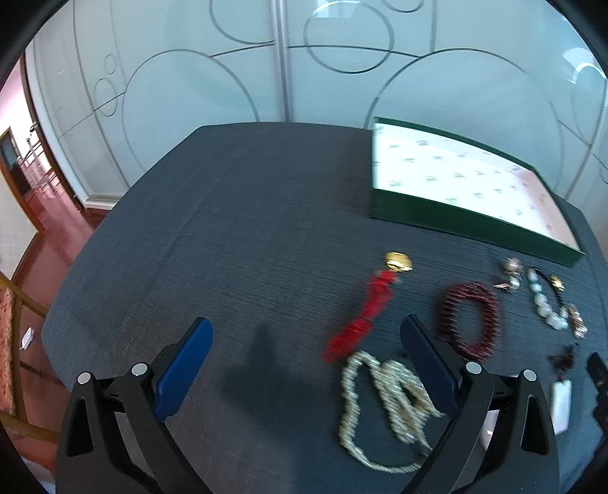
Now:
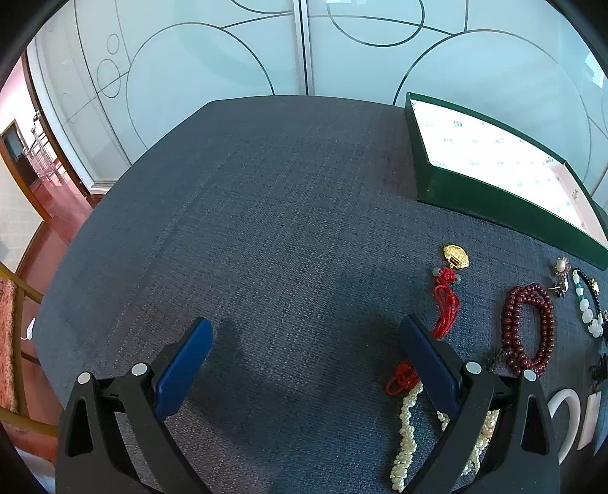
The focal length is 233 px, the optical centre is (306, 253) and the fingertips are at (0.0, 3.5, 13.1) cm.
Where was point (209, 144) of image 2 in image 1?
[200, 170]
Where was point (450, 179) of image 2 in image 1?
[395, 199]
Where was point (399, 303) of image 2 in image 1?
[345, 298]
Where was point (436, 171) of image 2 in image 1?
[380, 193]
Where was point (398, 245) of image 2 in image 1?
[347, 254]
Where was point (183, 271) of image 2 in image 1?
[181, 277]
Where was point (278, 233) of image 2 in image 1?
[255, 247]
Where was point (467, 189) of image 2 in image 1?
[412, 206]
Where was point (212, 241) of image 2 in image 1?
[204, 253]
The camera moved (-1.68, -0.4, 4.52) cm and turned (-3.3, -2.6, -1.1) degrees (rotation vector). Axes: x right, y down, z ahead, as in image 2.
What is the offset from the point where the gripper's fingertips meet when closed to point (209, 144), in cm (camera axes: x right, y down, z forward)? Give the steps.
Same point in image 1: (200, 170)
Lens distortion: too large to triangulate
Depth by eye ≈ 24.6 cm
Right of the camera ≈ -11.9 cm
Down from the camera ≈ -13.5 cm
Offset = (right, down, depth) − fingertips = (-11.9, -13.5, 24.6) − (0.0, 3.5, 13.1) = (-11.9, -17.0, 11.5) cm
Between the fingers? no
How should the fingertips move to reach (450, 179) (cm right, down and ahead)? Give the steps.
Same point in image 1: (395, 199)
Lens distortion: too large to triangulate
Depth by eye ≈ 13.7 cm
Right of the camera ≈ 10.3 cm
Down from the camera ≈ -5.3 cm
Offset = (right, down, depth) − fingertips = (10.3, -5.3, 13.7) − (0.0, 3.5, 13.1) = (10.3, -8.8, 0.6) cm
Between the fingers? no
